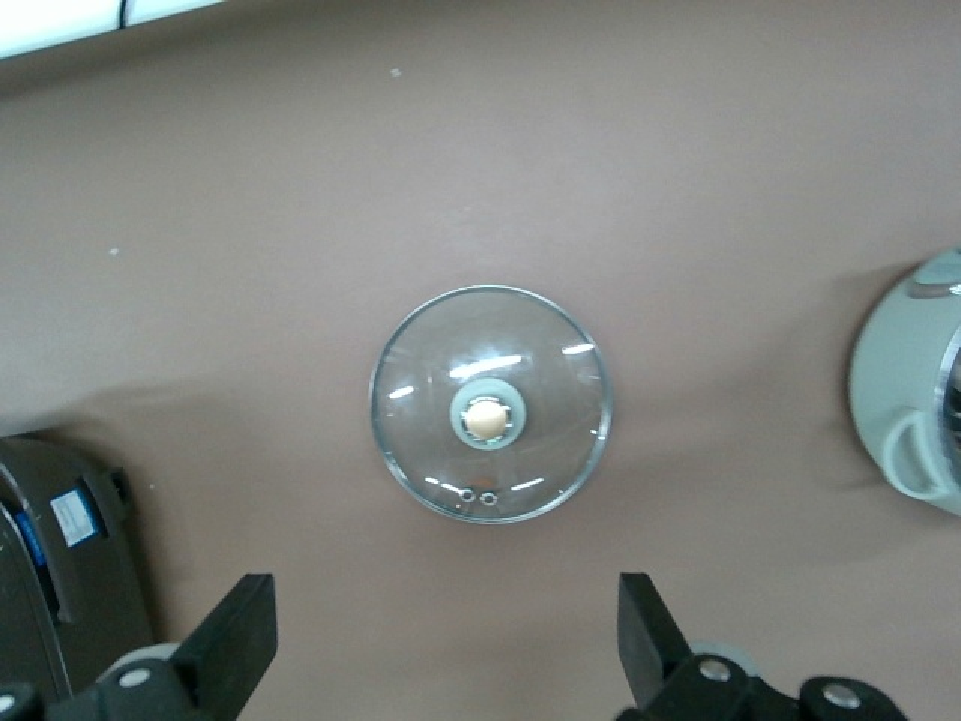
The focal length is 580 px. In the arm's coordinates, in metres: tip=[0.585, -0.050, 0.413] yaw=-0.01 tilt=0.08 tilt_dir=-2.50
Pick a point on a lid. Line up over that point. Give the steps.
Lid: at (491, 386)
Going straight down, the gripper lands at: (500, 373)
Error right in the picture ≈ -0.008 m
Error up in the picture ≈ -0.007 m
Picture right, in the arm's axes = (cos(yaw), sin(yaw)) = (cos(-0.01), sin(-0.01)) = (1.000, -0.010)
Picture up, in the arm's axes = (-sin(yaw), cos(yaw)) = (0.010, 1.000)
Move = error right × picture right + error up × picture up = -0.008 × (1.000, -0.010) + (-0.007) × (0.010, 1.000) = (-0.008, -0.007) m
Target = tip + move = (0.585, -0.050) + (-0.008, -0.007) = (0.577, -0.057) m
Distance to move = √((-0.008)² + (-0.007)²) = 0.011 m
Lined up already (within 0.02 m)? 0.011 < 0.02, so yes
